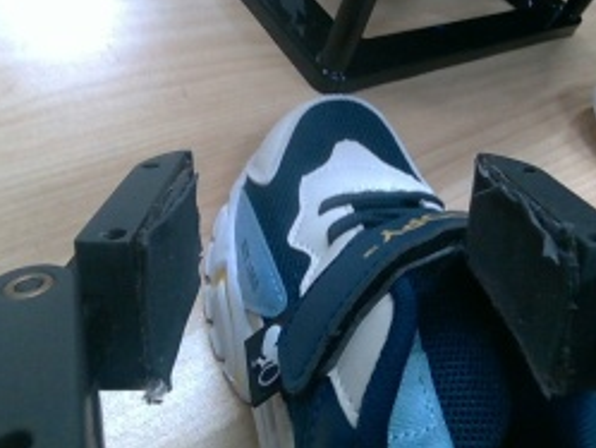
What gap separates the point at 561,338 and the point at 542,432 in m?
0.062

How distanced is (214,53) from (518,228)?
0.231 meters

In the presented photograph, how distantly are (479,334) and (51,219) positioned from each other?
0.162 metres

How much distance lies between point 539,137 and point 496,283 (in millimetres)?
256

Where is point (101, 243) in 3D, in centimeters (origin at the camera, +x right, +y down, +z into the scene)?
(-2.8, 0.3, 7.6)

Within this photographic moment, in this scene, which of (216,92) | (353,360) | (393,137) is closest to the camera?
(353,360)

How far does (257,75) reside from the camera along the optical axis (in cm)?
28.2

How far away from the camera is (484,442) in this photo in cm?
13.7

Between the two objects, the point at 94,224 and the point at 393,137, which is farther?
the point at 393,137

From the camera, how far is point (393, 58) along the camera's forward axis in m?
0.308

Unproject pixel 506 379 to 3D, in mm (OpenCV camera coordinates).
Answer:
(58, 43, 145)

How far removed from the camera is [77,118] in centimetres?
23.4

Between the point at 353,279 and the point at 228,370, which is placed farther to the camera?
the point at 228,370

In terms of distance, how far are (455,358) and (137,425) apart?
0.104 m

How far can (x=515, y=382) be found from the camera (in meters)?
0.142

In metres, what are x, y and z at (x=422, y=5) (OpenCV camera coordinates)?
(0.092, -0.161, 0.374)

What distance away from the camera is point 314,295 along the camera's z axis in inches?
5.06

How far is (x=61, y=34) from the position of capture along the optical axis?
0.857ft

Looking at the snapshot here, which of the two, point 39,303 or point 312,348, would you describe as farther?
point 312,348

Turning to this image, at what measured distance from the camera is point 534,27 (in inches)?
14.93

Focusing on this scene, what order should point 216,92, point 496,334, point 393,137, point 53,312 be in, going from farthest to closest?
point 216,92 > point 393,137 > point 496,334 > point 53,312

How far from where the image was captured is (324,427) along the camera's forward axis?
113mm
